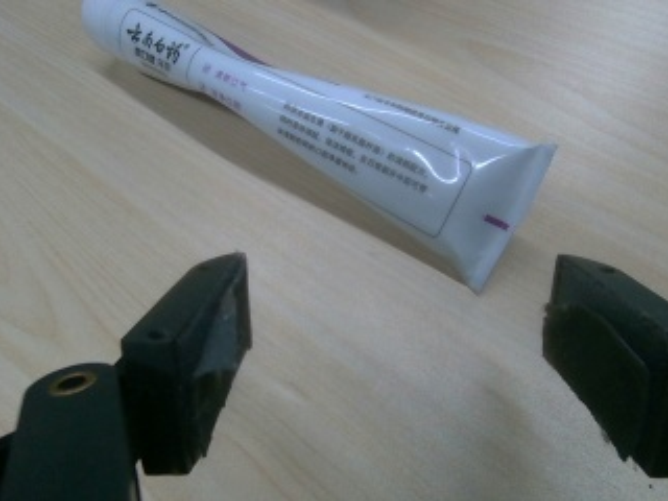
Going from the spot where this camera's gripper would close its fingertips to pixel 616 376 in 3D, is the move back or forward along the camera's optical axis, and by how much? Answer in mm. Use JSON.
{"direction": "back", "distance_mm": 39}

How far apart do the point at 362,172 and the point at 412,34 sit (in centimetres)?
10.3

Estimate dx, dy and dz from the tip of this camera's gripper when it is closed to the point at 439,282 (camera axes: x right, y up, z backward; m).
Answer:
(0.019, -0.004, -0.032)

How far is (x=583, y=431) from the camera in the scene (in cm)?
11.9

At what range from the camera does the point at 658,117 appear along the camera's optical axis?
169 mm

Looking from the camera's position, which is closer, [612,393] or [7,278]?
[612,393]

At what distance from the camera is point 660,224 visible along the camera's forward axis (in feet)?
0.482

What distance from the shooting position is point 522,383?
12.6 cm

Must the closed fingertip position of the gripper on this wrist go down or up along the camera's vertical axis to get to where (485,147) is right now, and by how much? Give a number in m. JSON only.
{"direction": "up", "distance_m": 0.036}

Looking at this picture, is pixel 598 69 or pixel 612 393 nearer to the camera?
pixel 612 393

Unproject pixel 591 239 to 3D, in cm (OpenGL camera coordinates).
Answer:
(8.6, 0.4, -14.6)

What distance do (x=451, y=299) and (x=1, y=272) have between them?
0.153 m

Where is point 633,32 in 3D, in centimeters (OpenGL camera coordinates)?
(13.4, 9.8, -19.5)

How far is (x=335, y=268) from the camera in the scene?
5.91 inches

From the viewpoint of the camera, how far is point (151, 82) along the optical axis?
0.205 meters

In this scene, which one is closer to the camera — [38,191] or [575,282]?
[575,282]

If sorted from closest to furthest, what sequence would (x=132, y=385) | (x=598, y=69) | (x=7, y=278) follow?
(x=132, y=385) → (x=7, y=278) → (x=598, y=69)

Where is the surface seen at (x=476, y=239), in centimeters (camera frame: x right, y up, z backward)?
(4.3, 0.3, -13.4)

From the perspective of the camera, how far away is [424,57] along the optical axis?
0.648 ft

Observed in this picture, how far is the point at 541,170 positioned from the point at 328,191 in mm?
73

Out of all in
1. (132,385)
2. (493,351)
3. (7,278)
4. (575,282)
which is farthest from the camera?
(7,278)

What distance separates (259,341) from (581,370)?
3.52 inches

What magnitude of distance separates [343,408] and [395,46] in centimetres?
15.8

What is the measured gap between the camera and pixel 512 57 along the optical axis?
0.633 ft

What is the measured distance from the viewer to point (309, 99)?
146 mm

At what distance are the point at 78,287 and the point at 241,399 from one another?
7.0cm

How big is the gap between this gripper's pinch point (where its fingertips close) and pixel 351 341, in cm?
3.4
